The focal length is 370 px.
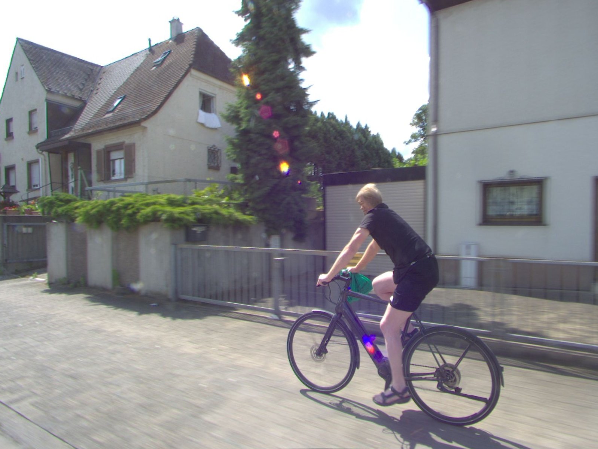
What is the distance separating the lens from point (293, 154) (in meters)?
9.04

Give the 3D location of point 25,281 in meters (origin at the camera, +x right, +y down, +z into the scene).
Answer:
(-6.99, 1.41, 9.81)

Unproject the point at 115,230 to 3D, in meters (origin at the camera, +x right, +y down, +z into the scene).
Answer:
(-3.75, 0.12, 7.75)

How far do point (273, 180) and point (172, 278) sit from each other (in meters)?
3.15

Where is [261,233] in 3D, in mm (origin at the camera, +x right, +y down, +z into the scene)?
(-890, 215, 8941)

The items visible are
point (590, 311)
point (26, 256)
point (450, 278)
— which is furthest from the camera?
point (26, 256)

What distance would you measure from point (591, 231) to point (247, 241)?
6978 mm

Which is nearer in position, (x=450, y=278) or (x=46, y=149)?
(x=450, y=278)

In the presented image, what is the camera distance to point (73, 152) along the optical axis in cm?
1849

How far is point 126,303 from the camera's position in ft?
22.5

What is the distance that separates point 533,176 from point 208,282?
6887mm

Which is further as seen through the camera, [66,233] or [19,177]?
[19,177]

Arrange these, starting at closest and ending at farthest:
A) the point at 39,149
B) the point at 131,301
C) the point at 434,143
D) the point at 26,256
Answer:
1. the point at 131,301
2. the point at 434,143
3. the point at 26,256
4. the point at 39,149

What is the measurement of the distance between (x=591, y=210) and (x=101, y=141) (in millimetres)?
17792

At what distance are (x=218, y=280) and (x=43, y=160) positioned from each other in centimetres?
1731

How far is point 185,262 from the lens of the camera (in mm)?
7079

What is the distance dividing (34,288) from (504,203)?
10637 mm

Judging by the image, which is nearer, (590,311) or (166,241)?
(590,311)

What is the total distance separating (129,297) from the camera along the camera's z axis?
728cm

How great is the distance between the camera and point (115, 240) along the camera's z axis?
8123mm

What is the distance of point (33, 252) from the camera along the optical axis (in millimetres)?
12095

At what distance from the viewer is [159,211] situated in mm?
6868

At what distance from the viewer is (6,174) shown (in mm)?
22908
